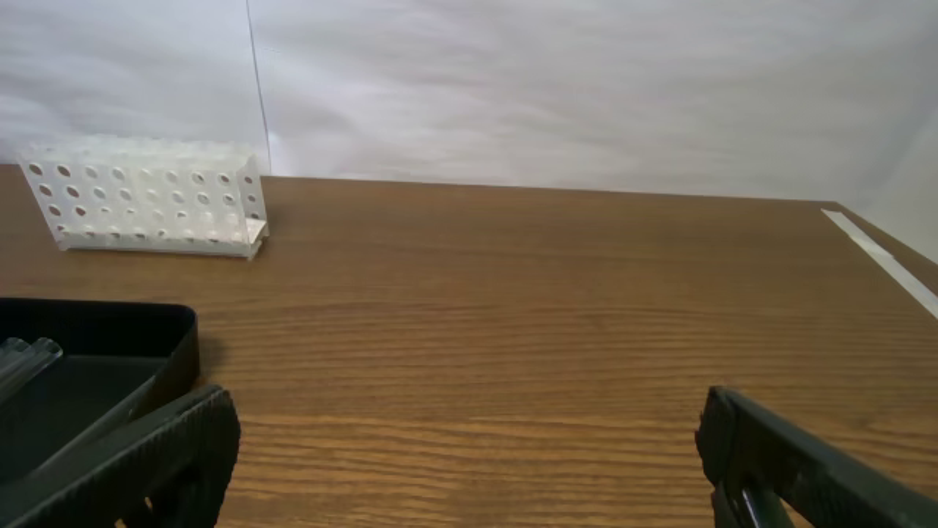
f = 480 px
- width of the rack: 10.0 cm
- nearest pick (the tray, the rack): the tray
- the rack major axis length: 19.2 cm
